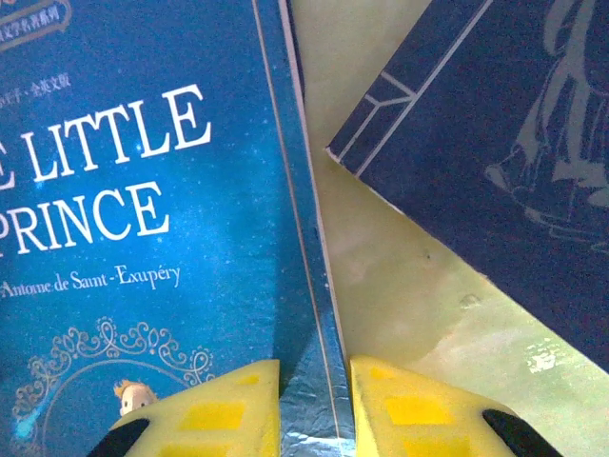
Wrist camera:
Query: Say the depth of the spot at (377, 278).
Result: 0.092 meters.
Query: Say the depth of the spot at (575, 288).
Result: 0.071 meters.
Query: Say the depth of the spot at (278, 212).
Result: 0.088 meters.
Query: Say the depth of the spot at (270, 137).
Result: 0.085 meters.
